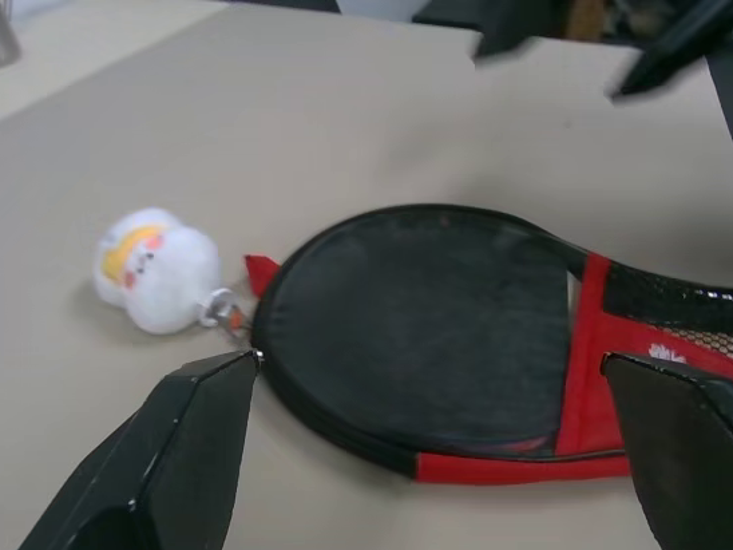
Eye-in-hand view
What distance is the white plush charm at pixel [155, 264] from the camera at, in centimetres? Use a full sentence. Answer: In this image, the depth of the white plush charm at pixel [155, 264] is roughly 25.8 cm.
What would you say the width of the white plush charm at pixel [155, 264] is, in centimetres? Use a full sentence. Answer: Edge to edge, the white plush charm at pixel [155, 264] spans 6.1 cm.
